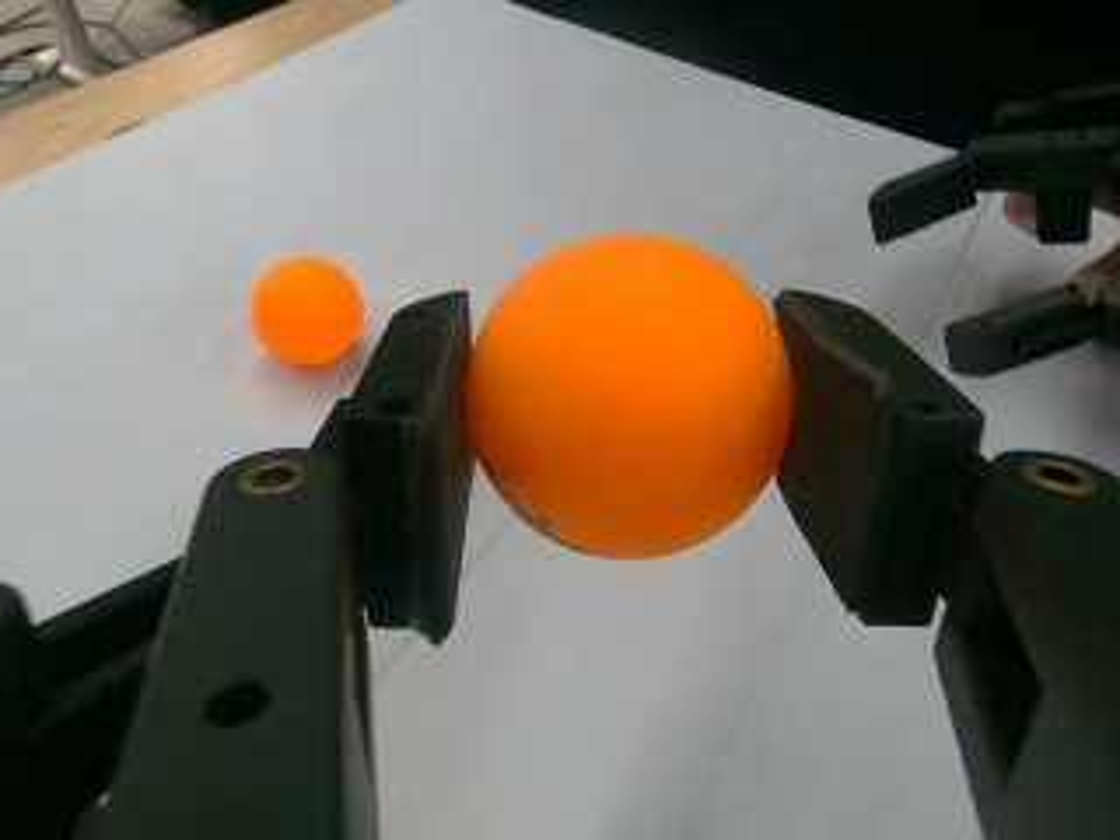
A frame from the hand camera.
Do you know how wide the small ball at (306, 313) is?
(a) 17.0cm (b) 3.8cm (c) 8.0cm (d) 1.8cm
(b)

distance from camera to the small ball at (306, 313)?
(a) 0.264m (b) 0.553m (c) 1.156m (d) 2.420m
(a)

